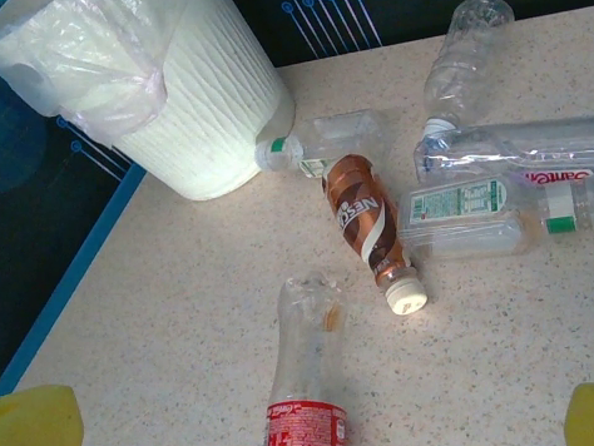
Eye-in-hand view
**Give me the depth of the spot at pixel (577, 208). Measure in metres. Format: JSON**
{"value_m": 0.351}

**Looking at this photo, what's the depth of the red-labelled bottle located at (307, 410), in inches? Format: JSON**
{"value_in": 14.1}

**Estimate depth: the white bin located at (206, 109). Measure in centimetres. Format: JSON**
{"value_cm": 56.6}

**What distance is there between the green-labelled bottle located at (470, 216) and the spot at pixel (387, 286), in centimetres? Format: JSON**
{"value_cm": 9.1}

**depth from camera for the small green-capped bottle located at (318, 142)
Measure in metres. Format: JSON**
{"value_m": 0.540}

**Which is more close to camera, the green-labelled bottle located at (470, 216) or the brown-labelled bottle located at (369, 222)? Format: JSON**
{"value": "green-labelled bottle"}

